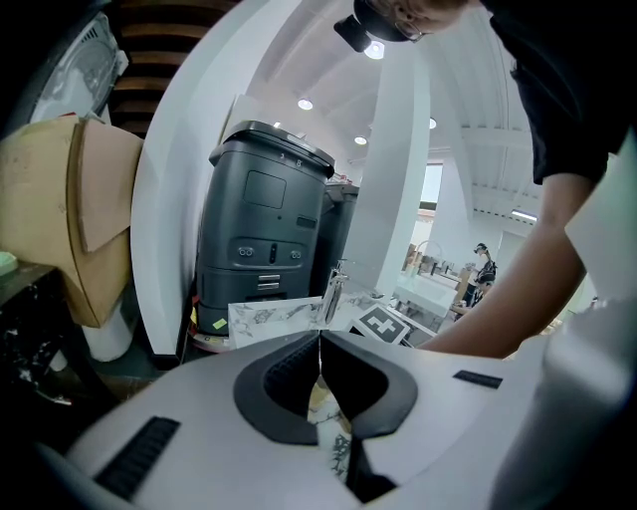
**The dark grey machine @ (259,230) — depth?**
I'd estimate 56.4cm.

**The surface at (363,127) and the surface at (317,197): which is further from the camera?**
The surface at (363,127), it's more distant.

**Estimate how far from the lens the surface at (397,128) is.**
51.8cm.

**What depth would a depth sensor at the camera report for the surface at (422,135)?**
51.8cm from the camera.

**Give me the depth of the surface at (232,175).**
I'd say 46.1cm.

